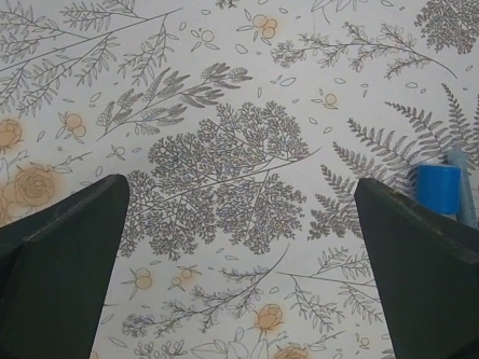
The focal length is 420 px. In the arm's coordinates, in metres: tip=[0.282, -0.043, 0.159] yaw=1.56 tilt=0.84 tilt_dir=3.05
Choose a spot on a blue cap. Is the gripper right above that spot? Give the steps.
Blue cap: at (437, 179)
Spot straight below the gripper: (225, 152)
Gap right in the image ≈ 0.138 m
Gap up in the image ≈ -0.017 m
Image right, in the arm's axes = (cos(yaw), sin(yaw)) = (cos(1.56), sin(1.56)) = (0.011, 1.000)
Image up, in the arm's axes = (-sin(yaw), cos(yaw)) = (-1.000, 0.011)
Move = gap right · image right + gap up · image up = 0.138 · (0.011, 1.000) + (-0.017) · (-1.000, 0.011) = (0.019, 0.138) m
Target = tip + move = (0.282, -0.043) + (0.019, 0.138) = (0.301, 0.095) m
Length of the move = √(0.019² + 0.138²) = 0.139 m
Lined up (within 0.02 m)? 0.139 ≥ 0.02, so no
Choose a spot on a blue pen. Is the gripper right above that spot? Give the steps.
Blue pen: at (459, 157)
Spot straight below the gripper: (225, 152)
Gap right in the image ≈ 0.163 m
Gap up in the image ≈ -0.004 m
Image right, in the arm's axes = (cos(yaw), sin(yaw)) = (cos(1.56), sin(1.56)) = (0.011, 1.000)
Image up, in the arm's axes = (-sin(yaw), cos(yaw)) = (-1.000, 0.011)
Move = gap right · image right + gap up · image up = 0.163 · (0.011, 1.000) + (-0.004) · (-1.000, 0.011) = (0.006, 0.163) m
Target = tip + move = (0.282, -0.043) + (0.006, 0.163) = (0.288, 0.120) m
Length of the move = √(0.006² + 0.163²) = 0.163 m
Lined up (within 0.02 m)? 0.163 ≥ 0.02, so no
